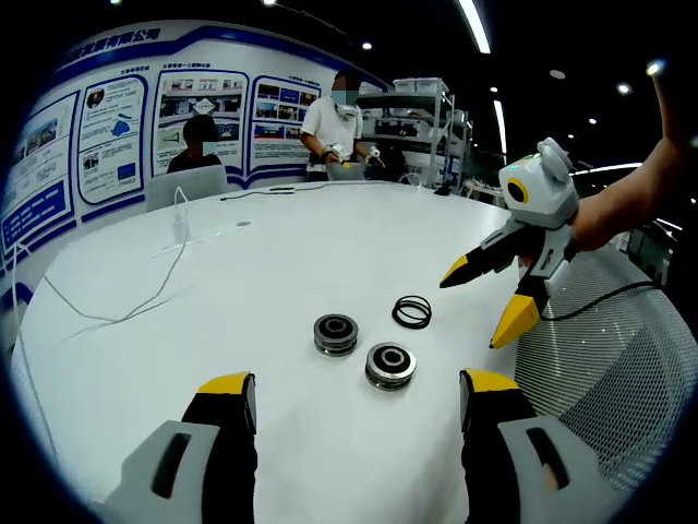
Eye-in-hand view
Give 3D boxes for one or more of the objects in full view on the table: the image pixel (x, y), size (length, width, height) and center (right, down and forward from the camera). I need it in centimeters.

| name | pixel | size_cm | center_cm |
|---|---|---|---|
| metal bearing | [389, 366] | [3.9, 3.5, 2.1] | [3.3, 8.9, 17.8] |
| metal bearing | [334, 334] | [3.8, 3.5, 2.0] | [-1.3, 7.0, 21.0] |

